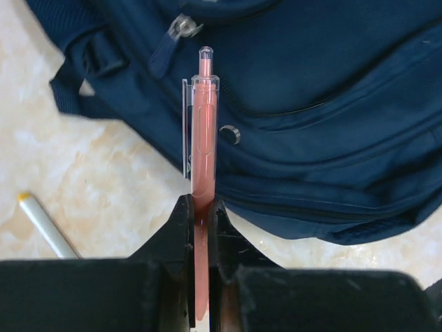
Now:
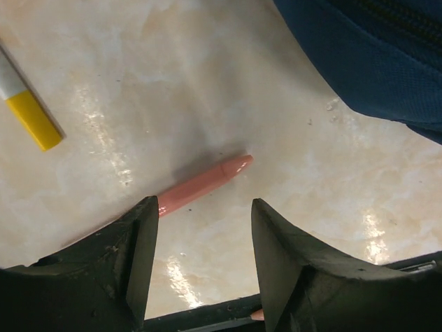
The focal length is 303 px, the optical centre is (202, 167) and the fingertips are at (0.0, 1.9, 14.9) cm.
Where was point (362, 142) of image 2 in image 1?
[285, 258]
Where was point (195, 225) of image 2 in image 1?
out of view
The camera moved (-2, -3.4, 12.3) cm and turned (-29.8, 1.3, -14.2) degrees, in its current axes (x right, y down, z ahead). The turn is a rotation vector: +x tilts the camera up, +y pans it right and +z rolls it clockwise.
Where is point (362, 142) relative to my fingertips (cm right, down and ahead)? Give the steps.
Same point in image 1: (285, 258)
Lens distortion: small
Corrected for the turn = (285, 258) rotated by (29.8, -1.3, 14.2) degrees = (271, 114)
Shift in x = 271 − 362 = -91 px
Pixels from centre = 271 − 202 = 69 px
Depth = (focal length × move right − pixels from centre × move ahead) ÷ shift = (303 × (-2) − 69 × 12.3) ÷ (-91) = (-606 − 848.7) ÷ (-91) = -1454.7 ÷ (-91) = 16.0 cm
Right of the camera = (x − centre x) × depth ÷ focal length = (362 − 202) × 16.0 ÷ 303 = 8.4 cm
Down from the camera = (y − centre y) × depth ÷ focal length = (142 − 167) × 16.0 ÷ 303 = -1.3 cm
From the fingertips = (right, down, depth) − fingertips = (8.4, -1.3, 16.0) − (0.0, 1.9, 14.9) = (8.4, -3.2, 1.1) cm
Is that point where the fingertips would close? no
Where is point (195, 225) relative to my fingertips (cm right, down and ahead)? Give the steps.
Same point in image 1: out of view, so can't triangulate
Depth ≈ 18.5 cm
Right of the camera = (x − centre x) × depth ÷ focal length = (195 − 202) × 18.5 ÷ 303 = -0.4 cm
Down from the camera = (y − centre y) × depth ÷ focal length = (225 − 167) × 18.5 ÷ 303 = 3.5 cm
From the fingertips = (right, down, depth) − fingertips = (-0.4, 3.5, 18.5) − (0.0, 1.9, 14.9) = (-0.4, 1.6, 3.6) cm
Is that point where the fingertips would close? no
